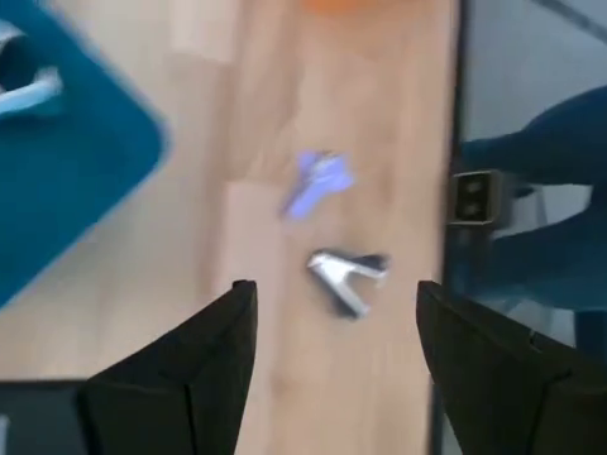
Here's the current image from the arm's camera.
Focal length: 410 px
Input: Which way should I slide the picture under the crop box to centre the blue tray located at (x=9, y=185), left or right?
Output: right
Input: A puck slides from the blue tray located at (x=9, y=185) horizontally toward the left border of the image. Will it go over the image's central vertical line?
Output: no
